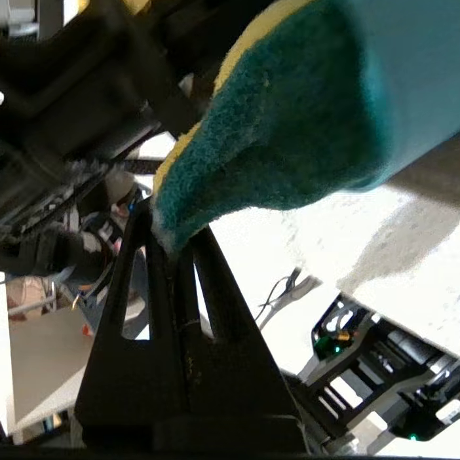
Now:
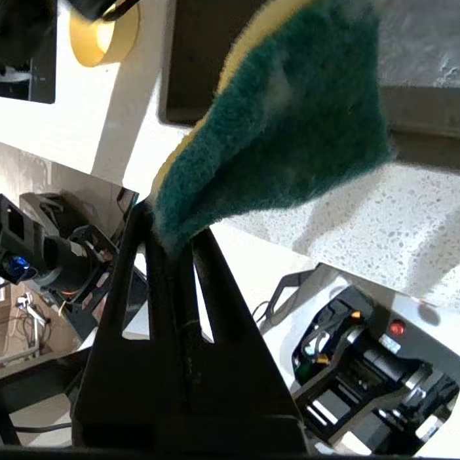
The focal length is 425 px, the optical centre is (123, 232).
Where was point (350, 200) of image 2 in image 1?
[410, 248]
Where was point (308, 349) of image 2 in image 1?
[330, 326]
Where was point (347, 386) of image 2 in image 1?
[369, 368]
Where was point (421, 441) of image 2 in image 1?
[442, 423]
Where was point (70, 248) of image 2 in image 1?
[82, 242]
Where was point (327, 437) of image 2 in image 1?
[346, 421]
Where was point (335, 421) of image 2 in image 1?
[355, 404]
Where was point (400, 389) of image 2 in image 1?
[424, 373]
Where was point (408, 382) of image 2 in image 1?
[434, 366]
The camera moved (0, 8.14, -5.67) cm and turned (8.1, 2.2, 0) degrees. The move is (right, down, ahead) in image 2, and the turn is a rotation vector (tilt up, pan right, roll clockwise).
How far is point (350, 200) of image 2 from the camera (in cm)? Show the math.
Match in image 1: (410, 248)
Lens distortion: small
With the camera's turn undone = (410, 248) rotated by (-8.1, -2.2, 0) degrees = (391, 308)
Disparity in y = 308 - 200 = 108 px
Pixels from centre = 308 - 232 = 76 px
Depth = (focal length * move down - pixels from centre * move ahead) / disparity = (425 * 8.14 - 76 * (-5.67)) / 108 = (3459.5 - (-430.92)) / 108 = 3890.42 / 108 = 36.0 cm
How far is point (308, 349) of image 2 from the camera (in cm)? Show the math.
Match in image 1: (330, 326)
Lens distortion: small
With the camera's turn undone = (330, 326) rotated by (-8.1, -2.2, 0) degrees = (318, 389)
Disparity in y = 389 - 349 = 40 px
Pixels from centre = 389 - 232 = 157 px
Depth = (focal length * move down - pixels from centre * move ahead) / disparity = (425 * 8.14 - 157 * (-5.67)) / 40 = (3459.5 - (-890.19)) / 40 = 4349.69 / 40 = 108.7 cm
